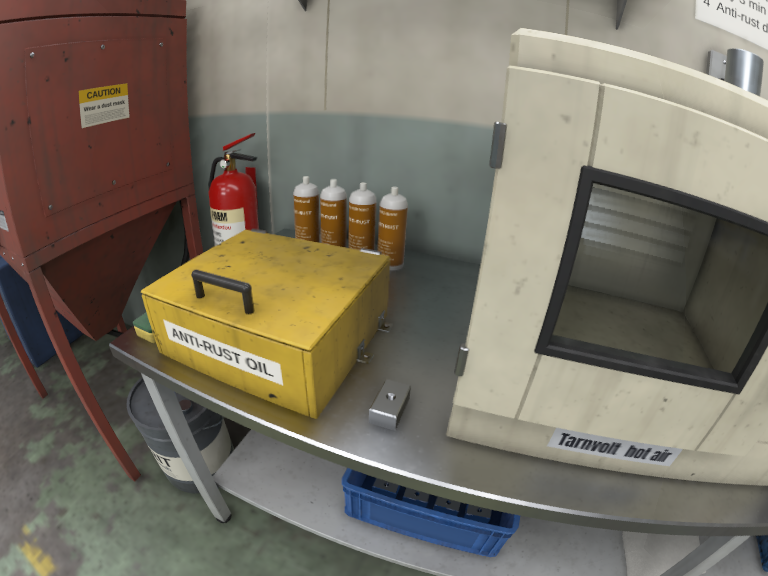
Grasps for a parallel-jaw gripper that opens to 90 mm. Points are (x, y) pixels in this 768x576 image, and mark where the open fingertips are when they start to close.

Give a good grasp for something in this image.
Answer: [[369, 402], [410, 414]]

